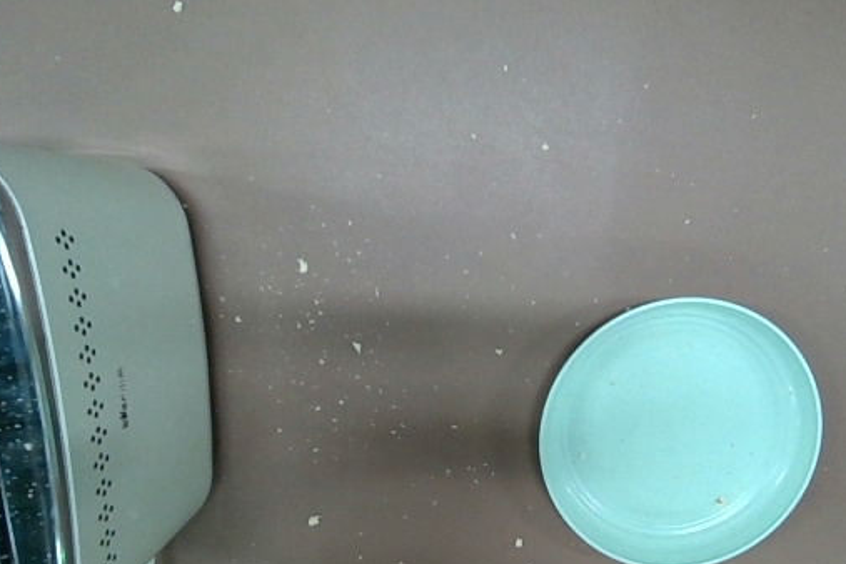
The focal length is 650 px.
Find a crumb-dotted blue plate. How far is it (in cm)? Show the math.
Position in the image: (683, 419)
Edges: (580, 535), (782, 333)
Span in the image = √((782 − 580)² + (535 − 333)²) = 286 px
Physical span ≈ 20.2 cm
Distance from the camera = focal length × physical span ÷ span in the image = 650 × 20.2 ÷ 286 = 45.9 cm
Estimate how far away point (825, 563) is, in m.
0.499
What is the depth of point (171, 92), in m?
0.413
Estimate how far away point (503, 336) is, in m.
0.453
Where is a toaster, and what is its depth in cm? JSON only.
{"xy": [85, 381], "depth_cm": 29.5}
